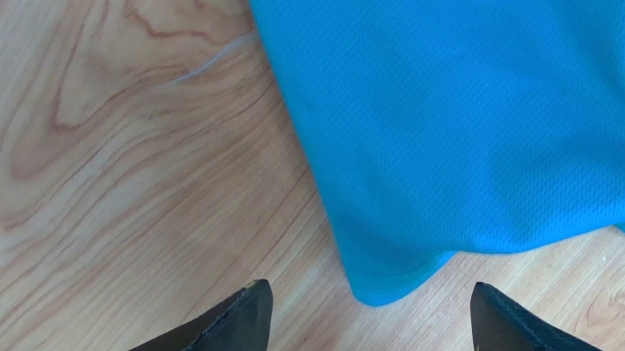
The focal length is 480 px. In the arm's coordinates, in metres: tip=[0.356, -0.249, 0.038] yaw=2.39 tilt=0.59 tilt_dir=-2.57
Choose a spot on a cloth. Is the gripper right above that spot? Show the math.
Cloth: pixel (532, 101)
Going straight down, the gripper lands at: (362, 274)
Error right in the image: about 0.051 m
Error up in the image: about 0.058 m
Image right, in the arm's axes = (cos(yaw), sin(yaw)) = (cos(2.39), sin(2.39)) = (-0.731, 0.683)
Image up, in the arm's axes = (-sin(yaw), cos(yaw)) = (-0.683, -0.731)
Move = error right * image right + error up * image up = 0.051 * (-0.731, 0.683) + 0.058 * (-0.683, -0.731) = (-0.077, -0.008) m
Target = tip + move = (0.356, -0.249) + (-0.077, -0.008) = (0.279, -0.257) m
Distance to move = sqrt((-0.077)^2 + (-0.008)^2) = 0.077 m
Lined up (within 0.02 m)? 0.077 >= 0.02, so no
